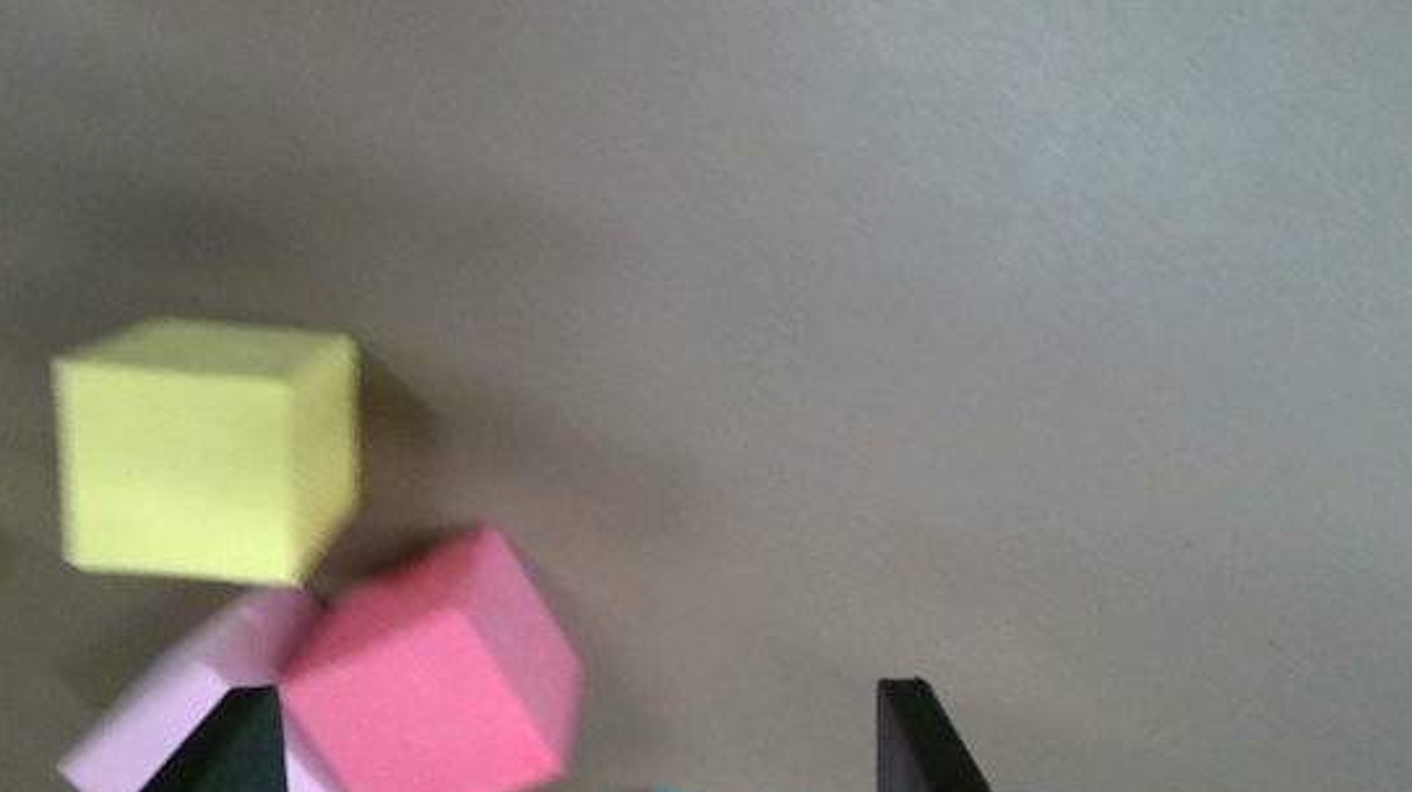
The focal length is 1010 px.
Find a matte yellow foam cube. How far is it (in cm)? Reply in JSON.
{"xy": [207, 433], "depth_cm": 27.1}
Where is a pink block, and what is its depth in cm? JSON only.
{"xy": [431, 689], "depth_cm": 28.6}
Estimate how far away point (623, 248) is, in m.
0.318
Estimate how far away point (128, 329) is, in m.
0.327
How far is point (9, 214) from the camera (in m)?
0.320
